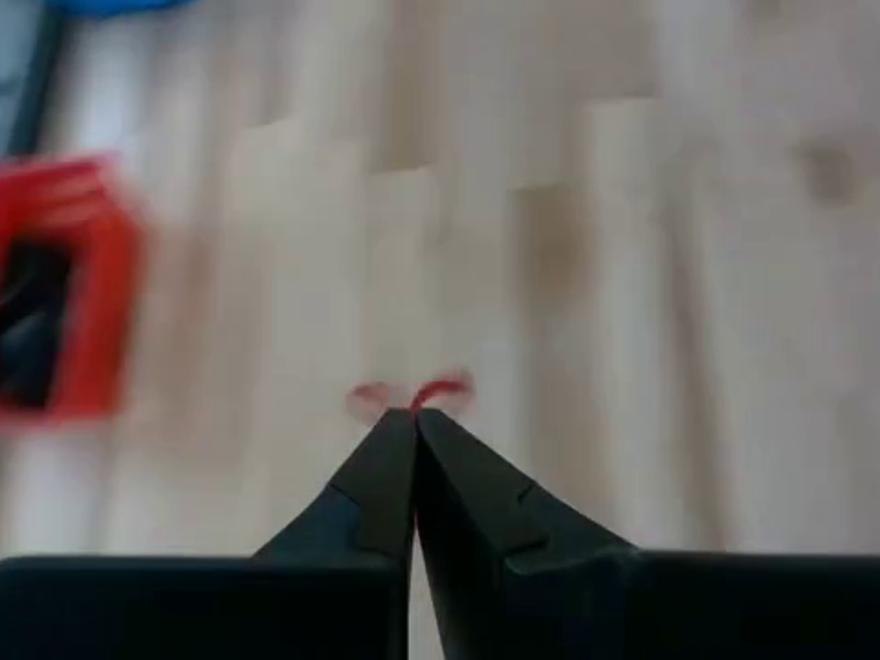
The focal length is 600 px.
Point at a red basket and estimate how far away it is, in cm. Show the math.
Position in the image: (13, 292)
Edge pixels: (2, 420), (41, 162)
Apparent size = √((41 − 2)² + (420 − 162)²) = 261 px
Physical size ≈ 14.7 cm
Depth = focal length × physical size ÷ apparent size = 600 × 14.7 ÷ 261 = 33.8 cm
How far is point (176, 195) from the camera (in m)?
0.375
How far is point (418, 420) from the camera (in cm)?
10.0
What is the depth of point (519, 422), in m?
0.287
